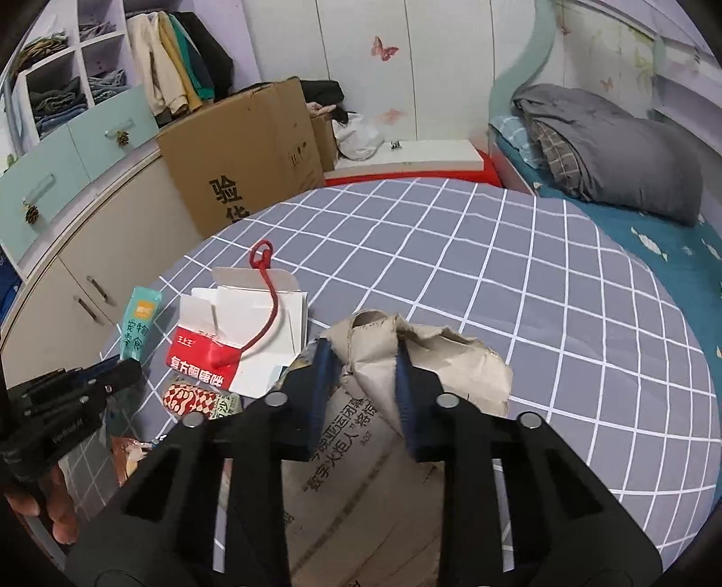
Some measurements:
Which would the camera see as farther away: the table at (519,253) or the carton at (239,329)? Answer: The table.
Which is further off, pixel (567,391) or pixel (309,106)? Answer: Pixel (309,106).
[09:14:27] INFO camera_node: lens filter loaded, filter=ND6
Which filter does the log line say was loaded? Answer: The log line says the ND6 filter was loaded.
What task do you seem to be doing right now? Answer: Picking up litter from a table
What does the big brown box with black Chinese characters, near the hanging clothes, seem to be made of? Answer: Corrugated cardboard
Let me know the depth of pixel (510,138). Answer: 99.3 cm.
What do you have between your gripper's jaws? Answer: A crumpled piece of brownish-grey paper with printed Chinese text.
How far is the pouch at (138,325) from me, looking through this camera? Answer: 16.8 cm.
